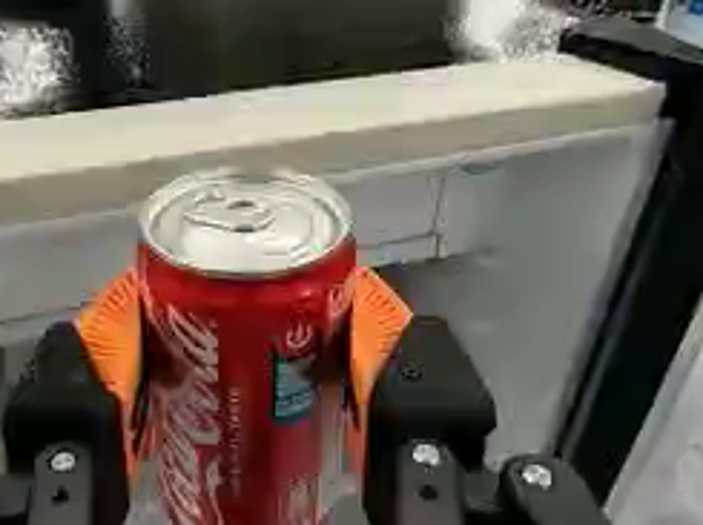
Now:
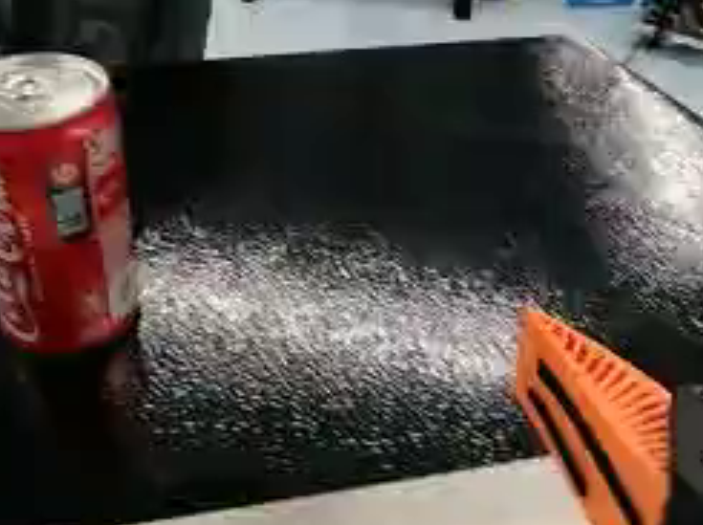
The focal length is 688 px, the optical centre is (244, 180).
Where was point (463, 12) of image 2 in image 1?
hidden
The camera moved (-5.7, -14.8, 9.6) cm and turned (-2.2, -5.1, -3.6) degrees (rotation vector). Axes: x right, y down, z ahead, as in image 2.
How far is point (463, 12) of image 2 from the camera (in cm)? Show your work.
Same point in image 1: hidden, so can't triangulate
Estimated depth ≈ 280.2 cm
